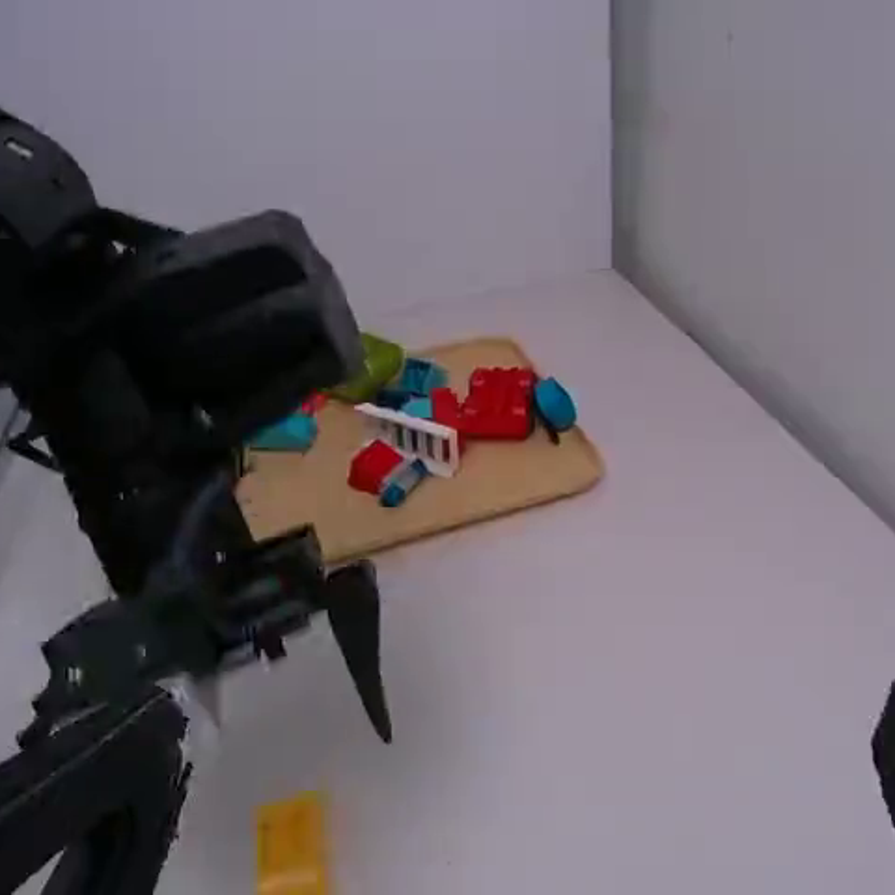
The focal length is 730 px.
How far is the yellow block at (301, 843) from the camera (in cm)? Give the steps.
Real span ~ 3.3 cm
Endpoints: (258, 845), (327, 843)
Span in pixels = sqrt((327 - 258)**2 + (845 - 843)**2) = 69 px
Depth = focal length * real span / span in pixels = 730 * 3.3 / 69 = 34.9 cm
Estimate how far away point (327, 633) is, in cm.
48.5
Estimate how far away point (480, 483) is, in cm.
59.5
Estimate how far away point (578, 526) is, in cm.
55.1
